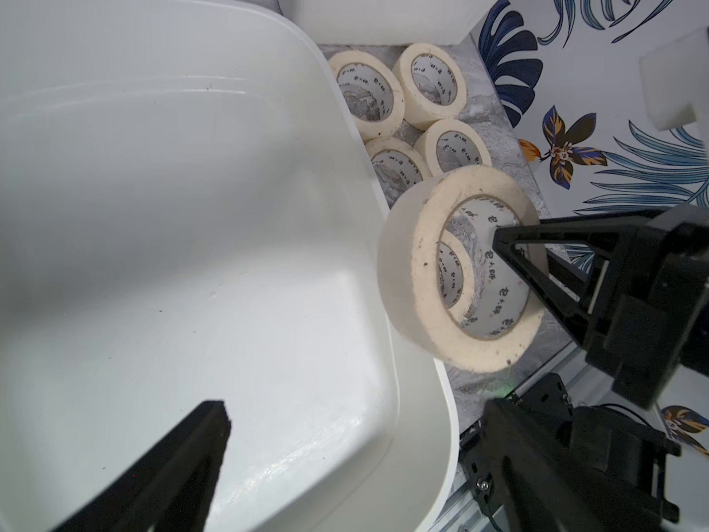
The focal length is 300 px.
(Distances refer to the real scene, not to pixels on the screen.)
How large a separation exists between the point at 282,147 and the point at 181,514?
0.328m

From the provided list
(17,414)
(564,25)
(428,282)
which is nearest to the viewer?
(428,282)

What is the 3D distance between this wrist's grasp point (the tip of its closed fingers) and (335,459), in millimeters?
248

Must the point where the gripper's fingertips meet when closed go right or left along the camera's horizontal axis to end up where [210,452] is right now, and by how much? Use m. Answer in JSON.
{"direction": "left", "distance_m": 0.041}

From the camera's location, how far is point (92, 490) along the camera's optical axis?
0.238m

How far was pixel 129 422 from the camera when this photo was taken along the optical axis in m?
0.253

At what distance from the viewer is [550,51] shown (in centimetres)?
48.8

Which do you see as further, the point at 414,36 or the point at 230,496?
the point at 414,36

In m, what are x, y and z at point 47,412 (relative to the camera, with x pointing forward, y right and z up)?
(0.235, -0.236, -0.105)

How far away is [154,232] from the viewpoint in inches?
11.09

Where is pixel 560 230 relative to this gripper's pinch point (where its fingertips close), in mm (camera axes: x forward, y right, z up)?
(79, 123, 66)

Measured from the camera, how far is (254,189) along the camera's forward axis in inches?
12.72

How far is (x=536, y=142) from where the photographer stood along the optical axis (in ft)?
1.824

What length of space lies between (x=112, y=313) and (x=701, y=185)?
2.341 feet

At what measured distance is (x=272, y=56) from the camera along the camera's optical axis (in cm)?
30.0

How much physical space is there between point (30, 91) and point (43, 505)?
0.310 metres

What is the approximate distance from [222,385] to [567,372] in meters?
0.470

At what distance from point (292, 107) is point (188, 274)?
0.690 feet

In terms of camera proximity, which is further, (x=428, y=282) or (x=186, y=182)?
(x=186, y=182)

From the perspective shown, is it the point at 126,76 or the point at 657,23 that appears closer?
the point at 126,76

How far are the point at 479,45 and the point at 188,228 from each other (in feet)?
2.102

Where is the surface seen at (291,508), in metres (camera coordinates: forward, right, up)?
(0.281, -0.057, -0.205)

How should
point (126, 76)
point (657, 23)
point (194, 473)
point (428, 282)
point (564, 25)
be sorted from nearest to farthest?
point (194, 473) → point (428, 282) → point (126, 76) → point (657, 23) → point (564, 25)

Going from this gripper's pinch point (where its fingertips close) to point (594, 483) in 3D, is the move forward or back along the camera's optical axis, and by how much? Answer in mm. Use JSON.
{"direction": "back", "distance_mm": 31}

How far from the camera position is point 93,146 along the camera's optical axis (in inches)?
10.81

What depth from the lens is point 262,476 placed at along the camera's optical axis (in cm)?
28.0

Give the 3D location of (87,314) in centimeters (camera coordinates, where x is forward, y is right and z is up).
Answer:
(25.4, -22.6, -3.8)
